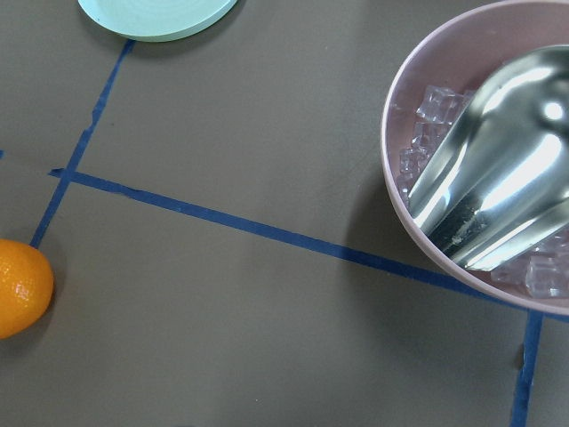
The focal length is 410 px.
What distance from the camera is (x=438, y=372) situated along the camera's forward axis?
30.0 centimetres

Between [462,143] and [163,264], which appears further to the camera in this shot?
[163,264]

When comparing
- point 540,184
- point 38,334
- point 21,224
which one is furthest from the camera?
point 21,224

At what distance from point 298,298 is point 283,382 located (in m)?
0.063

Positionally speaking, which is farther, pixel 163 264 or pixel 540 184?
pixel 163 264

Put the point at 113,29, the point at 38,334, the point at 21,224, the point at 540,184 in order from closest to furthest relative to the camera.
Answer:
the point at 540,184 → the point at 38,334 → the point at 21,224 → the point at 113,29

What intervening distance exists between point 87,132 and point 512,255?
364 millimetres

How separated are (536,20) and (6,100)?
46.5 centimetres

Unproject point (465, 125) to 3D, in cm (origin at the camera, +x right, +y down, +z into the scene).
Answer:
(11.5, -5.5, 26.3)

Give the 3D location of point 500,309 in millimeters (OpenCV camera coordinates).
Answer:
(161, 73, 308)

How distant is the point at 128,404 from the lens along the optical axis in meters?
0.315

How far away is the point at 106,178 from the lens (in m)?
0.369

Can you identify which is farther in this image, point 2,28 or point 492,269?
point 2,28

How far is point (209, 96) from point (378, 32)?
16.8 cm

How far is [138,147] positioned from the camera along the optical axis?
0.375 m

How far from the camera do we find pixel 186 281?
33.7 centimetres

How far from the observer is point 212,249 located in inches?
13.46

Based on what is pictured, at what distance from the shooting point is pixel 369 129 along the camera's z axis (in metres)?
0.357

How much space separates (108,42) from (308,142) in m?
0.230

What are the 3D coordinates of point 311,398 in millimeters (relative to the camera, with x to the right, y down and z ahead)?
(19, 138, 304)

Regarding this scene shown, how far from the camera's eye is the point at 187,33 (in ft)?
1.289

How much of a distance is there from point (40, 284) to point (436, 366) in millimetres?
307

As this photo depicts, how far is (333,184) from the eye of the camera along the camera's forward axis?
0.347 m
